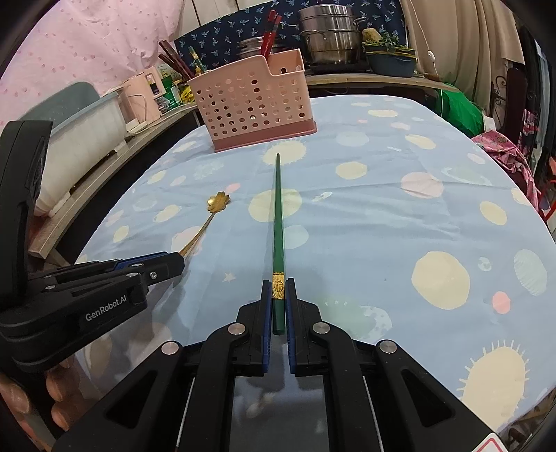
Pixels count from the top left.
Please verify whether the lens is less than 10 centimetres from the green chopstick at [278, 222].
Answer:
no
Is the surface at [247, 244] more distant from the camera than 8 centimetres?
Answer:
yes
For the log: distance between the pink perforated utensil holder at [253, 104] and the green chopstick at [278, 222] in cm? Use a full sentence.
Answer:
As the crow flies, the pink perforated utensil holder at [253, 104] to the green chopstick at [278, 222] is 22.8 centimetres.
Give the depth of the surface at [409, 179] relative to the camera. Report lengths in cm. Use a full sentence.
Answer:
The surface at [409, 179] lies at roughly 18.9 centimetres from the camera.
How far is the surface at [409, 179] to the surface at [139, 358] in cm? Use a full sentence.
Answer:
The distance of the surface at [409, 179] from the surface at [139, 358] is about 29.9 centimetres.
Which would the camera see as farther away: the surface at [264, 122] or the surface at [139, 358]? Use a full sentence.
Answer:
When the surface at [264, 122] and the surface at [139, 358] are compared by camera distance, the farther is the surface at [264, 122].
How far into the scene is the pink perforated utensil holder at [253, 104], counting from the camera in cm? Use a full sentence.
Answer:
Looking through the camera, the pink perforated utensil holder at [253, 104] is about 29.0 centimetres away.
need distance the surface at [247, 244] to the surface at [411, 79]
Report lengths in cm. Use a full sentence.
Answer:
The actual distance between the surface at [247, 244] and the surface at [411, 79] is close to 94.8 centimetres.
